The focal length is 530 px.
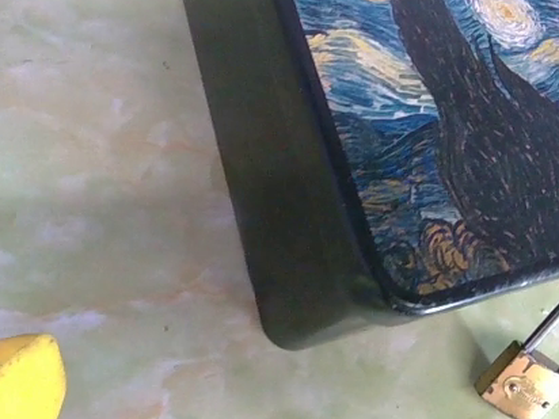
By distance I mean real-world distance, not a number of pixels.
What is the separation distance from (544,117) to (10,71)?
0.628ft

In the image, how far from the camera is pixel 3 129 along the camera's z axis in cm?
19.4

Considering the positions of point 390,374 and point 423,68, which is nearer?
point 423,68

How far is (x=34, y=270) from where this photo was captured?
183 millimetres

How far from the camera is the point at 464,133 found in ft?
0.495

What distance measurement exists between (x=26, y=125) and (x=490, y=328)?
205 millimetres

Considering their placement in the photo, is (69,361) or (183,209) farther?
(183,209)

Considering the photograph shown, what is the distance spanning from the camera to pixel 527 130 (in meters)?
0.160

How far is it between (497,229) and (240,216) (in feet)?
0.319

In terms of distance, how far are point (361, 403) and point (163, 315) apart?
80 millimetres

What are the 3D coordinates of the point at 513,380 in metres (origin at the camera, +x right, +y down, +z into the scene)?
(0.090, 0.066, 0.204)

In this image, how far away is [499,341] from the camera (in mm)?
232

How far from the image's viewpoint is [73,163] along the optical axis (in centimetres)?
19.8

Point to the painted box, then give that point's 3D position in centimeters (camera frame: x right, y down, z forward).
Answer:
(497,83), at (7.0, -4.0, 16.3)

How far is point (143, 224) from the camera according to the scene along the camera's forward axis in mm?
199

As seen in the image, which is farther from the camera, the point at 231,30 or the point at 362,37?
the point at 231,30

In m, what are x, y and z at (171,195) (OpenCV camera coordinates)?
(-0.041, -0.006, 0.207)

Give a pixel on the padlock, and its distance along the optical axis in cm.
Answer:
(524, 381), 20.5 cm

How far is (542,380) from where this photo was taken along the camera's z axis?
0.669ft
